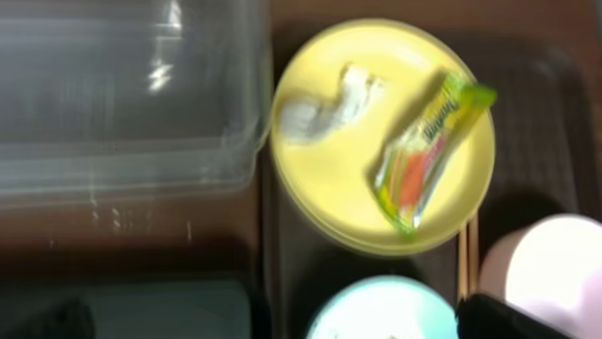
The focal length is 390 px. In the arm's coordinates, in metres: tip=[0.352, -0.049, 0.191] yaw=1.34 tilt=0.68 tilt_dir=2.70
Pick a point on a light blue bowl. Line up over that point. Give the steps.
Light blue bowl: pixel (413, 296)
Going straight down, the gripper lands at: (226, 278)
Gap right in the picture ≈ 0.133 m
Gap up in the picture ≈ -0.012 m
Picture right, in the arm's axes = (cos(yaw), sin(yaw)) = (cos(1.34), sin(1.34)) = (0.229, 0.973)
Picture up, in the arm's axes = (-sin(yaw), cos(yaw)) = (-0.973, 0.229)
Move = gap right · picture right + gap up · picture up = 0.133 · (0.229, 0.973) + (-0.012) · (-0.973, 0.229) = (0.042, 0.127) m
Target = tip + move = (0.352, -0.049) + (0.042, 0.127) = (0.394, 0.078) m
Length of the move = √(0.042² + 0.127²) = 0.134 m
Lined up already (within 0.02 m)? 0.134 ≥ 0.02, so no
